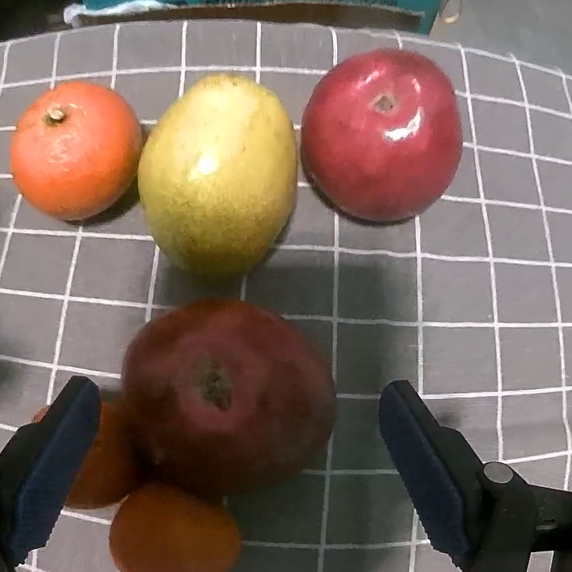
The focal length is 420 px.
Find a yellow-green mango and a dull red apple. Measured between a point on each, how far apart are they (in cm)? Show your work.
Yellow-green mango: pixel (219, 176), depth ≈ 13.7 cm
Dull red apple: pixel (231, 395), depth ≈ 11.1 cm
Gap in the image plane ≈ 6.6 cm
Depth gap = 13.7 − 11.1 = 2.6 cm
Straight-line distance = √(gap in the image plane² + depth gap²) = √(6.6² + 2.6²) = 7.1 cm
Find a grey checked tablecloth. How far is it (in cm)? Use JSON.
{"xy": [563, 258], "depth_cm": 17.4}
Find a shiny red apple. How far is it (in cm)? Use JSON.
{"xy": [383, 133], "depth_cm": 14.1}
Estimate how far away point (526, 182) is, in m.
0.188
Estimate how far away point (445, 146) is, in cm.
14.1
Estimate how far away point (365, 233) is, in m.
0.188
